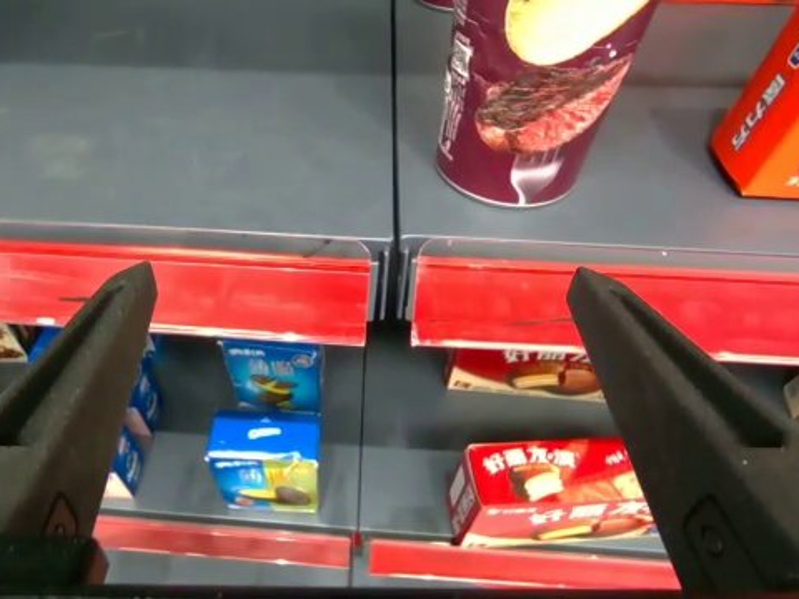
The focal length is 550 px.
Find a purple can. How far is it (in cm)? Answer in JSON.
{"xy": [541, 50], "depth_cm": 18.6}
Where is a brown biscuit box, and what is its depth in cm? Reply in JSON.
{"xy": [513, 371], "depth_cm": 61.2}
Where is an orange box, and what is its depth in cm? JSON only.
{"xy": [786, 143], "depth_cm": 21.5}
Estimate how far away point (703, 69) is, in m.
0.309
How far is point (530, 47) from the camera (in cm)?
18.7
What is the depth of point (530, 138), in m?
0.211
